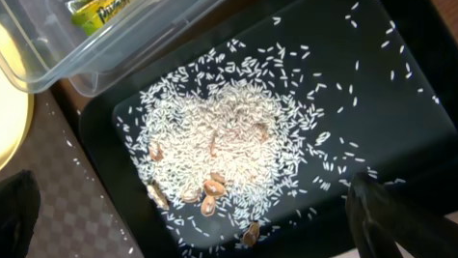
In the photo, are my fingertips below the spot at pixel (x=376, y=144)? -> Yes.
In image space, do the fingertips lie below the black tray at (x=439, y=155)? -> Yes.
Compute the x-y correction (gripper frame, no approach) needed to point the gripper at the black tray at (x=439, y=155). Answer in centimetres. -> It's 18.8 centimetres right and 7.4 centimetres down.
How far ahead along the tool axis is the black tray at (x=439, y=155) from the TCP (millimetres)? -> Looks like 120 millimetres.
